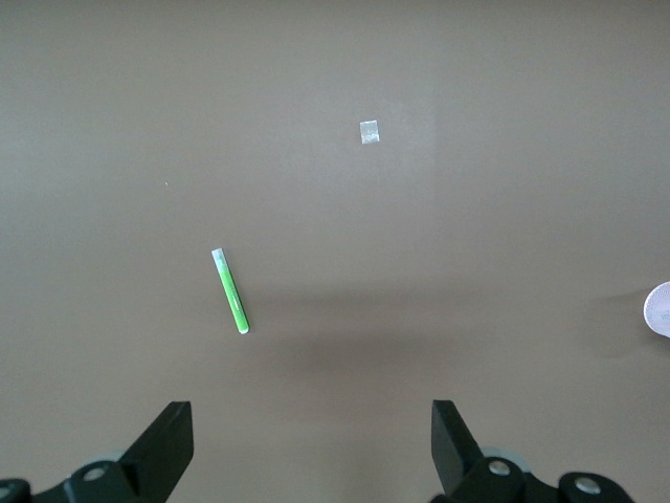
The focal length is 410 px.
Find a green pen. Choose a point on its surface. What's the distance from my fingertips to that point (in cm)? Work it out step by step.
Where the fingertips would meet: pixel (312, 409), depth ≈ 16.4 cm
Green pen: pixel (222, 266), depth ≈ 58.6 cm
Forward = object depth - fingertip depth = 58.6 - 16.4 = 42.2 cm
Right of the fingertips ≈ -15.7 cm
Down from the fingertips ≈ -4.7 cm
Straight-line distance = √(forward² + right² + down²) = √(42.2² + (-15.7)² + (-4.7)²) = 45.3 cm
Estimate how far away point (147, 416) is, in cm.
64.5
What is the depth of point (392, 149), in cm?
55.7
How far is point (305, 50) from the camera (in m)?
0.54
